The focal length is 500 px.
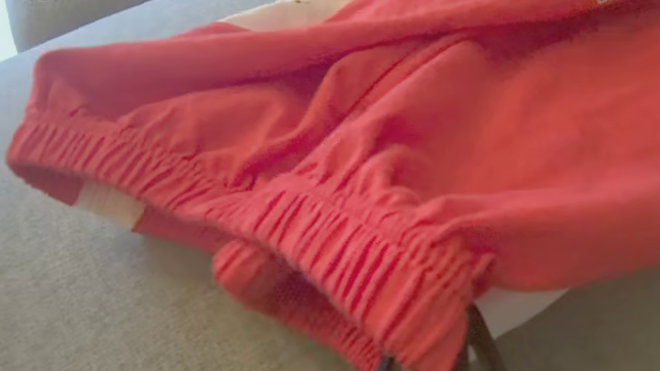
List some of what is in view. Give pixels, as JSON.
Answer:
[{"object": "elastic waistband", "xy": [356, 260]}]

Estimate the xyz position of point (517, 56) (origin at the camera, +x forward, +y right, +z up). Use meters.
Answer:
(0.186, 0.070, 0.049)

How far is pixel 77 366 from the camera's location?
160 millimetres

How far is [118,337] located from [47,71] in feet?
0.277

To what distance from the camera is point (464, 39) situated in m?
0.181

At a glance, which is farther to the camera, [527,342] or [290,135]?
[290,135]

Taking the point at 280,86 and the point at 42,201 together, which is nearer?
the point at 280,86

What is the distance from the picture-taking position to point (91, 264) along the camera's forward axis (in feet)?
0.616

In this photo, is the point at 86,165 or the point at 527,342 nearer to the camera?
the point at 527,342

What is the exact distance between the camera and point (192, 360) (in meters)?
0.152

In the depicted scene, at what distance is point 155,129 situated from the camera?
17.0 cm

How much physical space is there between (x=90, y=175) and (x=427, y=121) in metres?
0.100

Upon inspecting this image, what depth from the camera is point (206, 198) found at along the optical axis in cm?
15.4

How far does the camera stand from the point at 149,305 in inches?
6.68

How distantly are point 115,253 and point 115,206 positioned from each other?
2.2 centimetres

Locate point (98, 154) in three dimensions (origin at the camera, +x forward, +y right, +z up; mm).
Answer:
(166, -66, 8)

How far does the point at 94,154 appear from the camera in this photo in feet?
0.546

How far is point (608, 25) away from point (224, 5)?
21.4 cm
